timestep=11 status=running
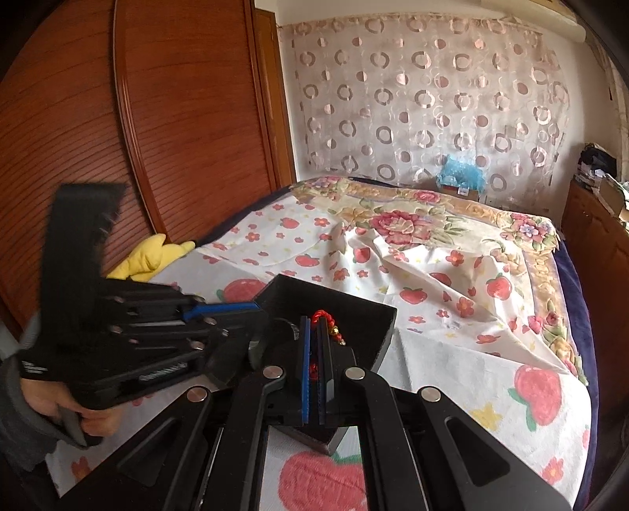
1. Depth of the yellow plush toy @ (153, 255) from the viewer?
around 0.539 metres
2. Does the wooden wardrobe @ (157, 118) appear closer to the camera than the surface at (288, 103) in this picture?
yes
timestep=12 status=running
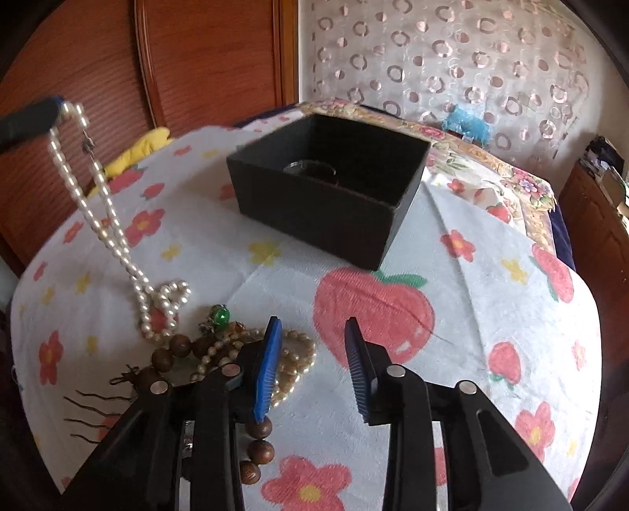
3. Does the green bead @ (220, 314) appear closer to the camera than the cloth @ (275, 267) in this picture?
yes
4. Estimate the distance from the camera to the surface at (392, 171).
around 0.216 metres
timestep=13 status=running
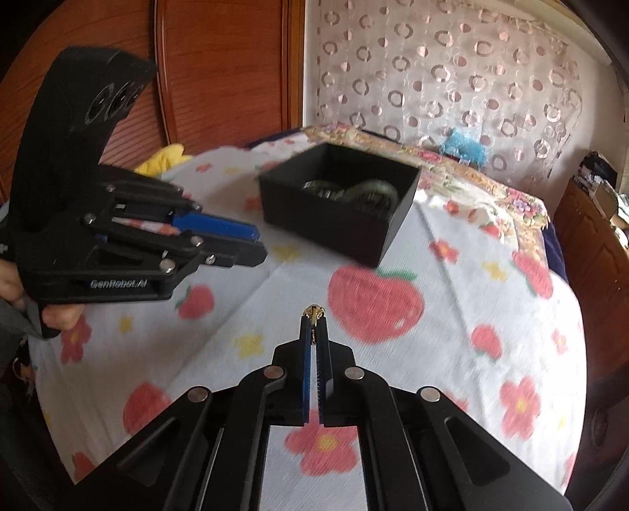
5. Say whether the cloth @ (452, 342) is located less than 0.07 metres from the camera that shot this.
no
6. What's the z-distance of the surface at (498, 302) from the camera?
around 0.180 metres
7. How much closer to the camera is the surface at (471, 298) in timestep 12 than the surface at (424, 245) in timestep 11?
0.648 metres
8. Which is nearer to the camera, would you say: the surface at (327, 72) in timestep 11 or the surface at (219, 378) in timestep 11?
the surface at (219, 378) in timestep 11
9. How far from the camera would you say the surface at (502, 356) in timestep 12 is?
around 0.120 metres
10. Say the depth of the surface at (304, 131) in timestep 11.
around 1.967 metres
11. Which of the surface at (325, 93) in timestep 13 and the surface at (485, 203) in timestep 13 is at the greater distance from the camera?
the surface at (325, 93) in timestep 13
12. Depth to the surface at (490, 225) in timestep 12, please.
around 0.199 metres
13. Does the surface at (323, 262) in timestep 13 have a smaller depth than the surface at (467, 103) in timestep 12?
yes
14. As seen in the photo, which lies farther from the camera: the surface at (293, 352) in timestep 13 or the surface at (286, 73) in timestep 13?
the surface at (286, 73) in timestep 13
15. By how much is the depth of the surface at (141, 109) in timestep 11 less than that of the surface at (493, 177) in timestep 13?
0.888 metres
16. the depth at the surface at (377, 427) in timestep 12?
around 0.103 metres
